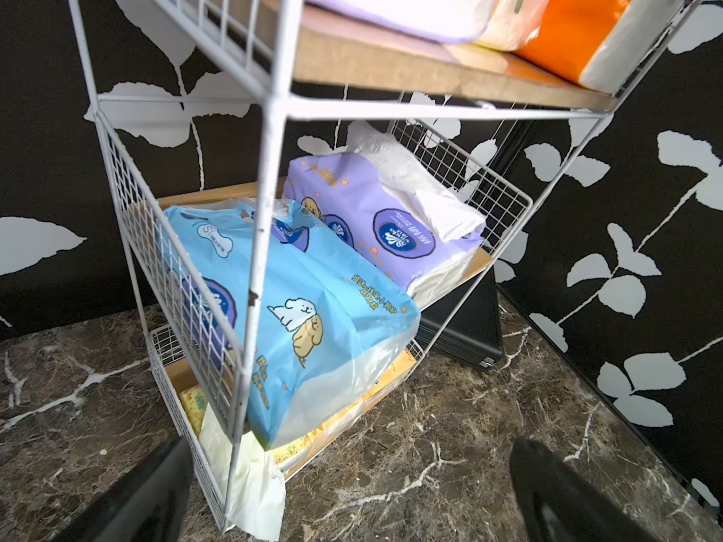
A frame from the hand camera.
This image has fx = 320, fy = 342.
What advance is still needed to bring the fingertips level with the light blue pack?
A. 12.2 inches B. 2.8 inches C. 25.6 inches D. 5.9 inches
B.
